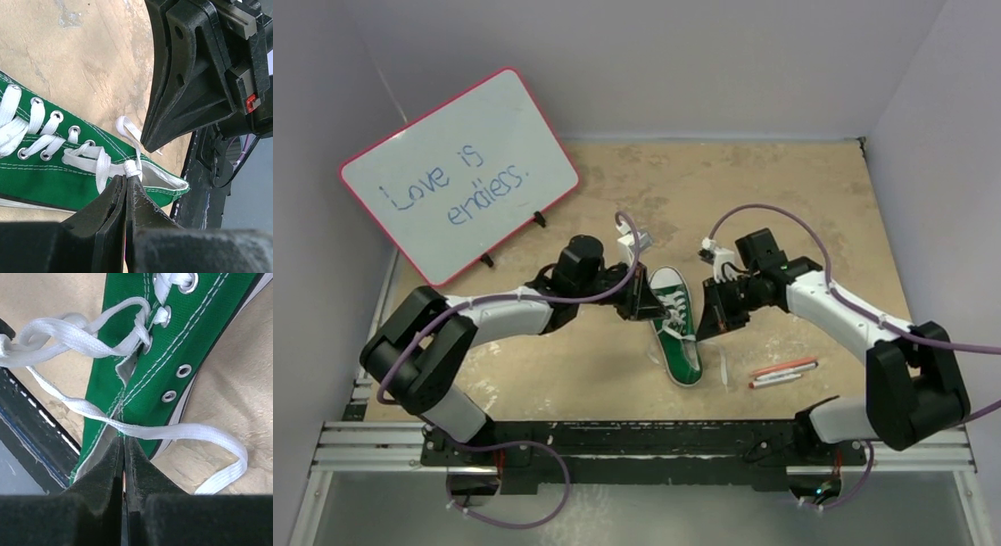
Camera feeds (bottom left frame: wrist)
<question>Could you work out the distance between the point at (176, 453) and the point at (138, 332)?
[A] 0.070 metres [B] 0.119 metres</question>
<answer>[B]</answer>
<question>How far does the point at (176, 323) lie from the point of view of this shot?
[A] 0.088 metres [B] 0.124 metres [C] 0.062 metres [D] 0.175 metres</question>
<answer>[B]</answer>
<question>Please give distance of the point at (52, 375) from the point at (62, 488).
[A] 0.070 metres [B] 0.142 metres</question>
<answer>[B]</answer>
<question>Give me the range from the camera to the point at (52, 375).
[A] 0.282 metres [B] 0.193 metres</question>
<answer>[A]</answer>
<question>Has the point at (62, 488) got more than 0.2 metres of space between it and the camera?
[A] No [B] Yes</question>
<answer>[B]</answer>
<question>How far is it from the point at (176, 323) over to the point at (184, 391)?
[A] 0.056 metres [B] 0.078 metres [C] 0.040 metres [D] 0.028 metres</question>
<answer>[A]</answer>
